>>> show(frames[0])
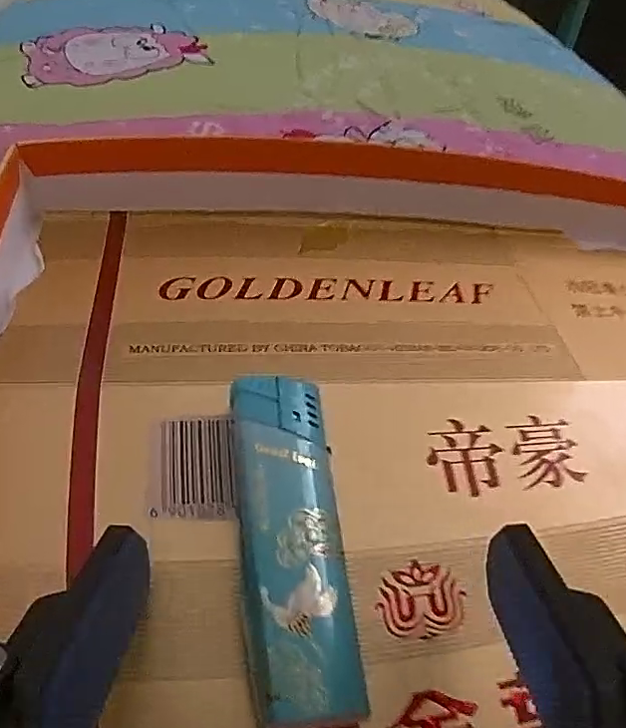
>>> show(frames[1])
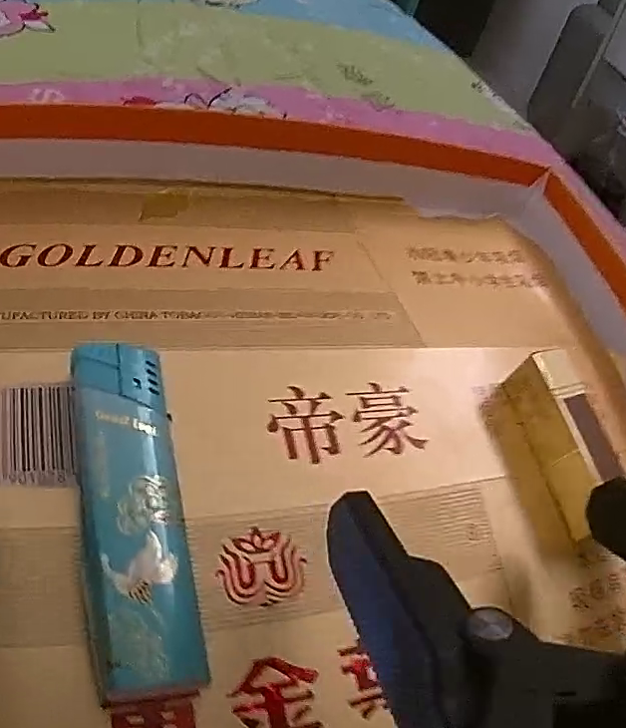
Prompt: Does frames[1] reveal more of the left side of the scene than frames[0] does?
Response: No

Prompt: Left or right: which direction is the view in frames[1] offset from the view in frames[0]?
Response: Right

